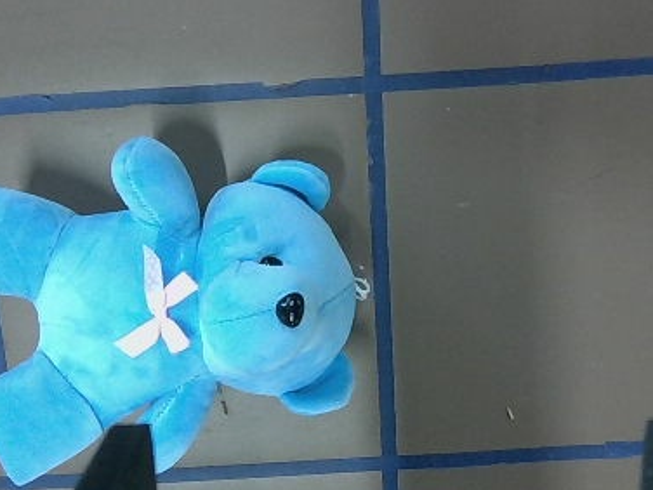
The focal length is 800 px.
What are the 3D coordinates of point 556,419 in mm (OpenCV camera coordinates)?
(141, 107, 492)

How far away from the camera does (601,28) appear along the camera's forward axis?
18.09 inches

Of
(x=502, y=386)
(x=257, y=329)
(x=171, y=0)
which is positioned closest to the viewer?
(x=257, y=329)

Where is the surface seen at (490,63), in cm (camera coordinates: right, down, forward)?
(9.5, -10.5, 46.3)

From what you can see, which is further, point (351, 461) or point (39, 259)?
point (351, 461)

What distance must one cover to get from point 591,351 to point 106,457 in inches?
16.05

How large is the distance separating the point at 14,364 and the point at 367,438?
221mm

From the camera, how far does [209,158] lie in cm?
47.1

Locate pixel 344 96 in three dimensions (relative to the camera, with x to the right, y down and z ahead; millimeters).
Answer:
(11, -86, 466)

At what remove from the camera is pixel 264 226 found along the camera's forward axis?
1.363 feet

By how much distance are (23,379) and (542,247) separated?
30.1 cm

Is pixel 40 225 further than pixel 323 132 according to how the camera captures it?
No

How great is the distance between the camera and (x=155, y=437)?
424mm

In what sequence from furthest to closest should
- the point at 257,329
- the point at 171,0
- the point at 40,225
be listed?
the point at 171,0, the point at 40,225, the point at 257,329

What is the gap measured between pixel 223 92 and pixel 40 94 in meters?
0.11

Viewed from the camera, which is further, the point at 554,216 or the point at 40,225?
the point at 554,216

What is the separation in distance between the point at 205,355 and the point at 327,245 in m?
0.09

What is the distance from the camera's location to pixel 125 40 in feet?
1.52

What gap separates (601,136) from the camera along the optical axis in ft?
1.54

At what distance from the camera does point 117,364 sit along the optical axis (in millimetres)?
422

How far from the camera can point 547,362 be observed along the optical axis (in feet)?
1.60

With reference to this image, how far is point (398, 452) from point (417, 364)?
5.8 cm

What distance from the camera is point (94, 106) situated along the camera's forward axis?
468 millimetres
